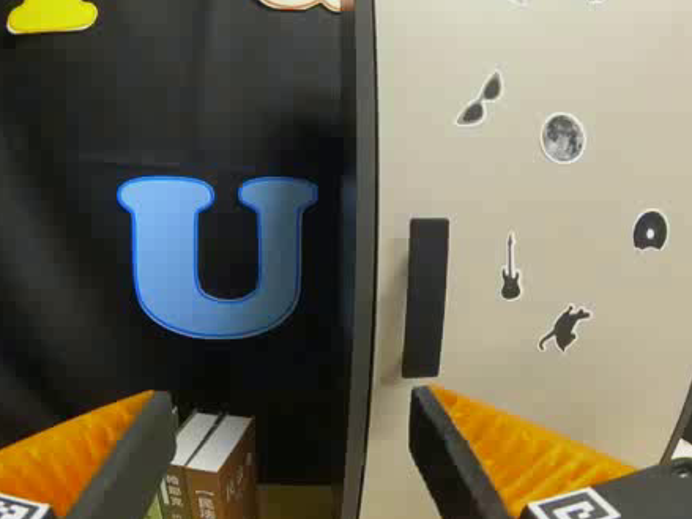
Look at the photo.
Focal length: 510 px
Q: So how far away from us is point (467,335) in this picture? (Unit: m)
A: 0.419 metres.
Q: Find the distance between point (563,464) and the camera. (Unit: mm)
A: 107 millimetres.
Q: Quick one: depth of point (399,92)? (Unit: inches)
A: 15.1 inches.
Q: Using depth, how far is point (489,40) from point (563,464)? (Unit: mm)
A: 378 millimetres.
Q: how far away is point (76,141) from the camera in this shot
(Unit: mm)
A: 723 millimetres.
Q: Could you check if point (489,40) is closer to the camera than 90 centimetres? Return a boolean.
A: True
